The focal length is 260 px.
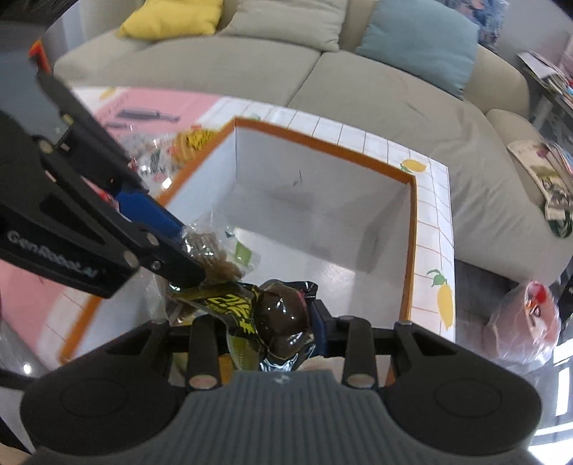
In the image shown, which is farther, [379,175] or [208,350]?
[379,175]

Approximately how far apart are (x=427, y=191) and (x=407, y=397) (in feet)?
1.499

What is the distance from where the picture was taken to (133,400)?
4.4cm

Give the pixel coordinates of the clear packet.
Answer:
[211,250]

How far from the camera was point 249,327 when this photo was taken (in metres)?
0.120

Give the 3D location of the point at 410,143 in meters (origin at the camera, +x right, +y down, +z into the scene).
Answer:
(0.278, -0.213, 0.512)

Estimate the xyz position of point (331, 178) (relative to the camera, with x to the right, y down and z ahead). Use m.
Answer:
(0.057, -0.073, 0.304)

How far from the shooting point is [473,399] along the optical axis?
41mm

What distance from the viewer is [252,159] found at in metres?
0.320

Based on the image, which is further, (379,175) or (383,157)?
(383,157)

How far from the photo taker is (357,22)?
2.536 feet

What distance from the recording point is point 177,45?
0.720 m

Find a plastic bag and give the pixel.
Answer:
(523,322)

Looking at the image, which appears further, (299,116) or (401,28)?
(401,28)

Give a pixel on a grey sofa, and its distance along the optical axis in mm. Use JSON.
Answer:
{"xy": [358, 82], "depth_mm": 629}

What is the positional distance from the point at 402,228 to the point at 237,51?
0.767 meters

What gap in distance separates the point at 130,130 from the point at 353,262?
46.9 centimetres

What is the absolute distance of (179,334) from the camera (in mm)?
82

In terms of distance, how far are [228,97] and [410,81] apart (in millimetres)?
609

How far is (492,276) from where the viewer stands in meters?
0.786
